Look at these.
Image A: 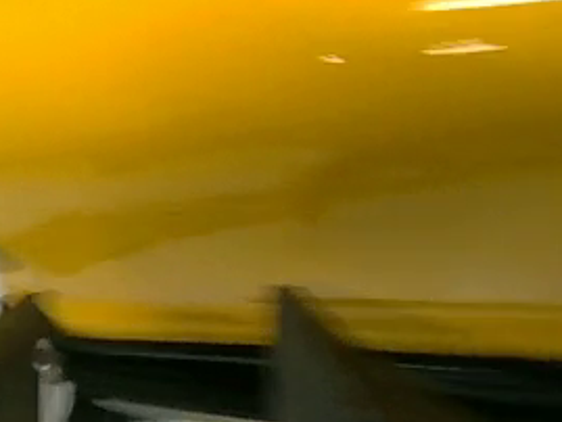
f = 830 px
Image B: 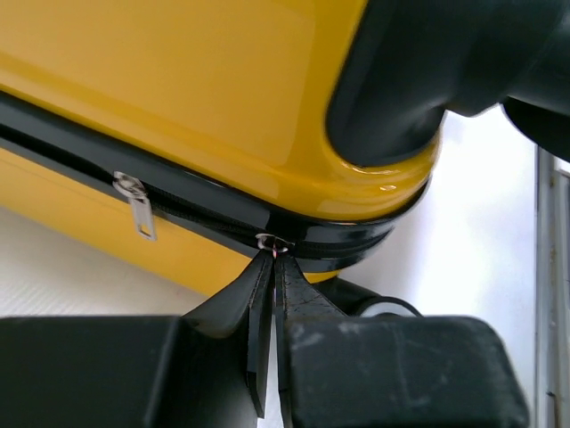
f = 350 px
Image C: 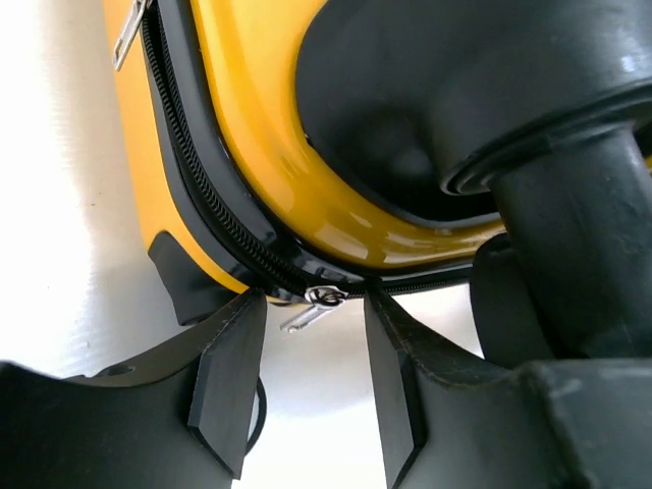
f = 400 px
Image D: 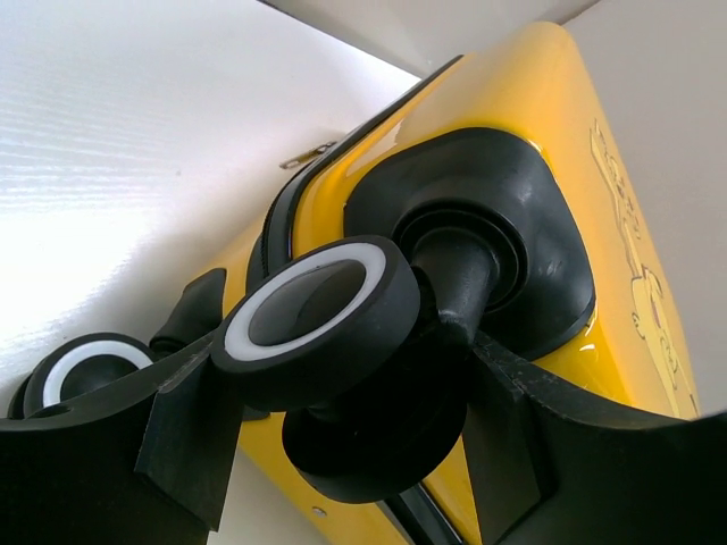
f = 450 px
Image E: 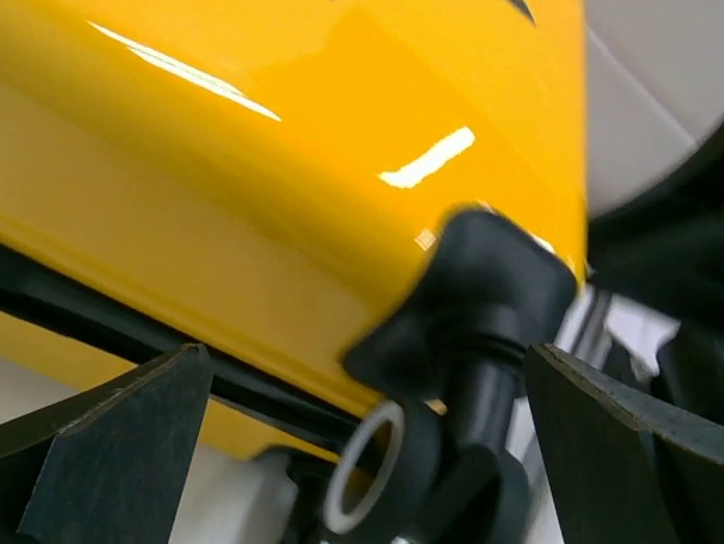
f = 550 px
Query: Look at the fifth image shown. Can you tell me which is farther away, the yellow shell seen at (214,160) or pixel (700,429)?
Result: the yellow shell seen at (214,160)
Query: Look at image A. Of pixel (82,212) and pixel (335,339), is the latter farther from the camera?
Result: no
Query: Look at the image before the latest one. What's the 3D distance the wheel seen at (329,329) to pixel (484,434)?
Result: 0.046 m
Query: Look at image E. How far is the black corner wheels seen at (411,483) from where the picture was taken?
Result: 0.161 m
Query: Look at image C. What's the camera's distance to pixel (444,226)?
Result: 0.131 m
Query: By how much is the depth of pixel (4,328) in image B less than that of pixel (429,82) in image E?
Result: 0.182 m
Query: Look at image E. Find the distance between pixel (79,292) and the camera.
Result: 0.219 m
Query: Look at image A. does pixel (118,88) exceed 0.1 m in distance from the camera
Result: yes
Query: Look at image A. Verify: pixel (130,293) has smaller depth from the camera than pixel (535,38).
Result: no
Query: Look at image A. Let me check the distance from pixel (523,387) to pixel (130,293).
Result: 0.076 m
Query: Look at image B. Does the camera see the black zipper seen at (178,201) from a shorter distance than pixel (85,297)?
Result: yes
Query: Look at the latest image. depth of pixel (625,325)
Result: 0.594 m
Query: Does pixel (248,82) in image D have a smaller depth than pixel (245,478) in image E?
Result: no
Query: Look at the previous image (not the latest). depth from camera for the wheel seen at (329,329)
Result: 0.093 m
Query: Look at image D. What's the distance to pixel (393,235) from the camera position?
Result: 0.144 m
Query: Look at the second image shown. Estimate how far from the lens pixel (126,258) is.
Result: 0.242 m
